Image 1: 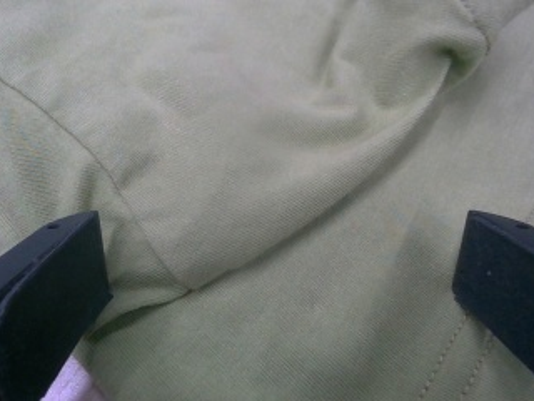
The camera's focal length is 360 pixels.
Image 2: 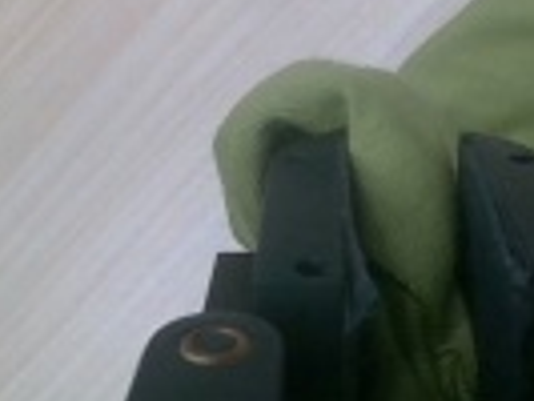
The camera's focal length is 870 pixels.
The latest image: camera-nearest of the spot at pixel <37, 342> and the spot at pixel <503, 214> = the spot at pixel <503, 214>
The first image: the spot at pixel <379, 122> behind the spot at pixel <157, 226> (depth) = 0.9 inches
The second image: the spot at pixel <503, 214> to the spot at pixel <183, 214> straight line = 8.6 inches
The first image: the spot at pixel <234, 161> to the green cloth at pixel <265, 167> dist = 0.4 inches
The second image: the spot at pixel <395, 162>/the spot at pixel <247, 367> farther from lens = the spot at pixel <395, 162>
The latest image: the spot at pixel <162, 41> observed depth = 11.8 inches
